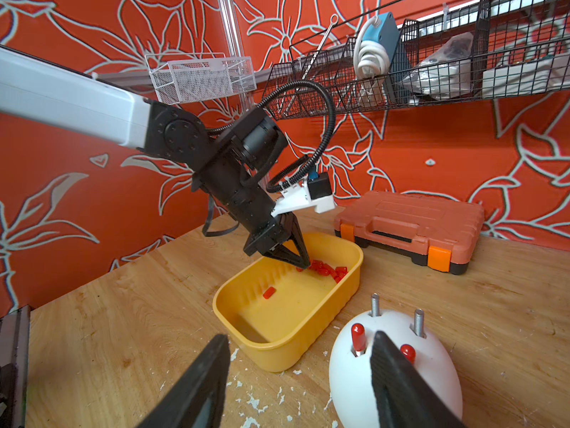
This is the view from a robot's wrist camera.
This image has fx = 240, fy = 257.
> What's the camera depth reading for point (207, 89)? Give it in cm.
roughly 67.2cm
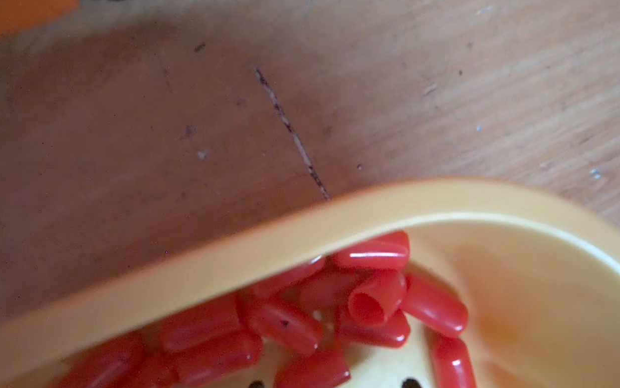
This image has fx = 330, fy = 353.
> What's the camera depth reading for point (62, 175)? Give it in cm.
roughly 10.1cm
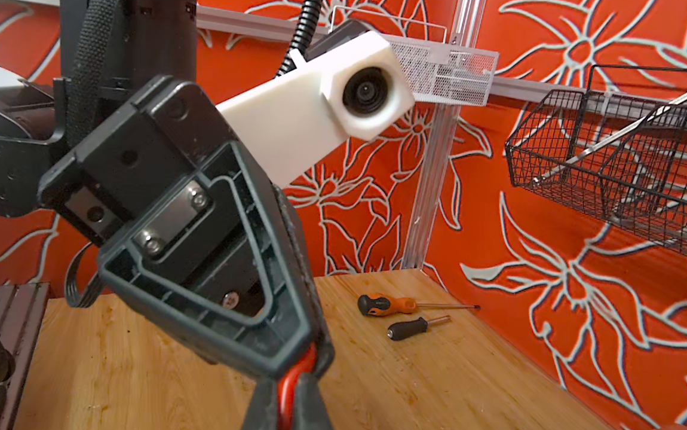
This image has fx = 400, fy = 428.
> What's the camera depth reading for point (352, 364)? Give it in cm.
roughly 61.6cm
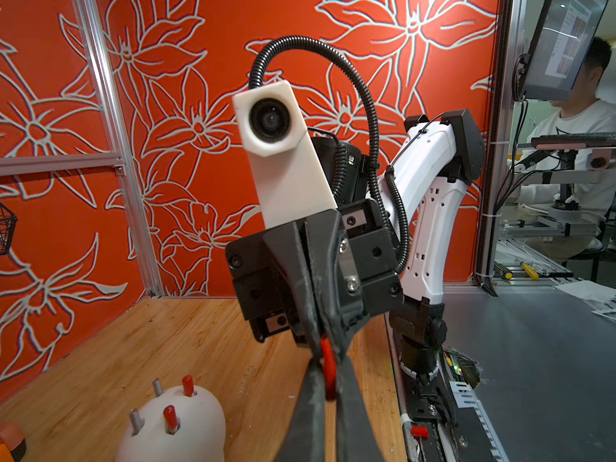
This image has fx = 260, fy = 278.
> What's the camera depth reading for point (560, 123)? Give it in cm.
roughly 113.2cm
